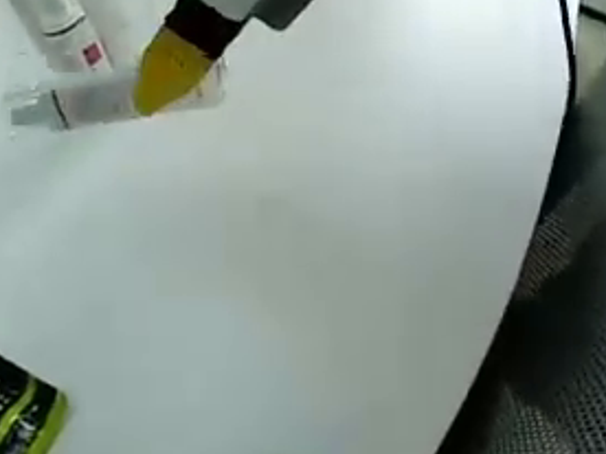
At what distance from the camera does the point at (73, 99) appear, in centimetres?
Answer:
20.1
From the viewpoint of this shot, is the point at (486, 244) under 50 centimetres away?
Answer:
yes
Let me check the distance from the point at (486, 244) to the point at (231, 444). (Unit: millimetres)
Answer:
148
